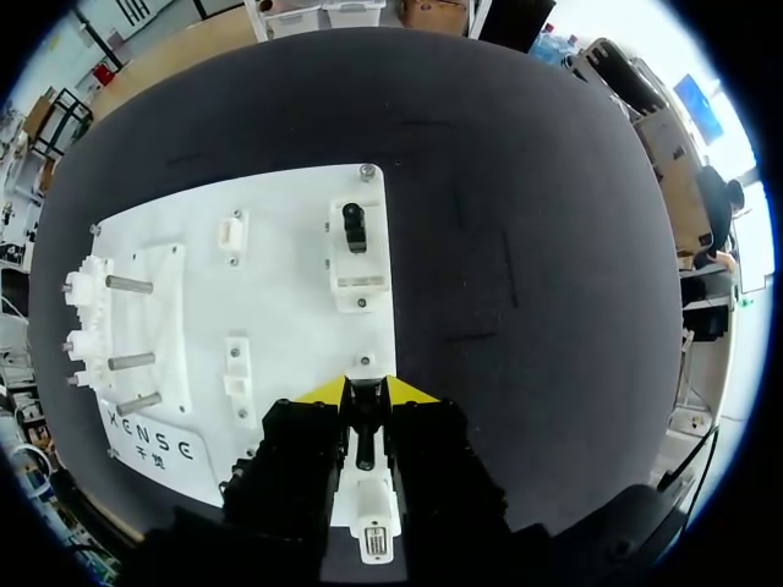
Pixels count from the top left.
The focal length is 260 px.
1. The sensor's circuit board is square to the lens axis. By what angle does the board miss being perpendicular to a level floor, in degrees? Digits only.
83
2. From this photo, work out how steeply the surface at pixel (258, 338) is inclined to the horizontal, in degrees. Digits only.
1
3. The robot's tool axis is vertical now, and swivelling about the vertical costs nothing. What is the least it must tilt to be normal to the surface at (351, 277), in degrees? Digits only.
4
